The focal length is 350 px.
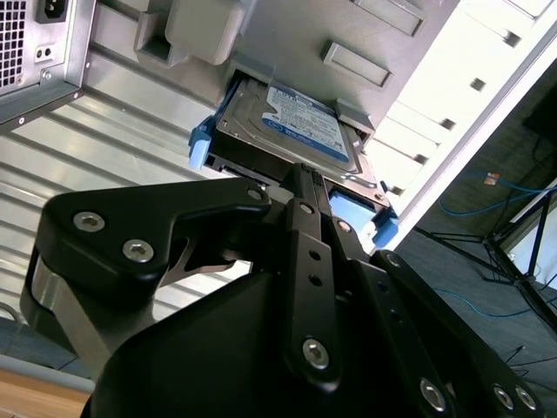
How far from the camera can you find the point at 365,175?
0.202 metres

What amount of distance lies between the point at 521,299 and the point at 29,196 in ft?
6.129

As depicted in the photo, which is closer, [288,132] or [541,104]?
[288,132]

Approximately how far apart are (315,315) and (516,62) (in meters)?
0.322

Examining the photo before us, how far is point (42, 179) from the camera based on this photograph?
0.365 meters

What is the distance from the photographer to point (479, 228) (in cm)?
136.7

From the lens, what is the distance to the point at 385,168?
34.3 centimetres

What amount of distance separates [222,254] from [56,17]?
0.832 feet

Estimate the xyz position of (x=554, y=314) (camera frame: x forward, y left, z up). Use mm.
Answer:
(937, -762, -296)

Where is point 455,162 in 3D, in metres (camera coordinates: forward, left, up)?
(0.336, -0.175, 0.044)

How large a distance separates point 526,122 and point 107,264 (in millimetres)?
1394

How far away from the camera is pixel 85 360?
0.232 feet

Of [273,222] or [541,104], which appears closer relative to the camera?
[273,222]

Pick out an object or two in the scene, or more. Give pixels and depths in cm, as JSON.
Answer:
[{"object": "disk", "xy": [296, 127], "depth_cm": 21.4}]

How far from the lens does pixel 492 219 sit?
133.9cm

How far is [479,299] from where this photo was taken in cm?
155.5

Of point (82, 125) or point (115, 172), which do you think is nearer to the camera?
point (82, 125)

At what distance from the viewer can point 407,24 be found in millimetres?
262
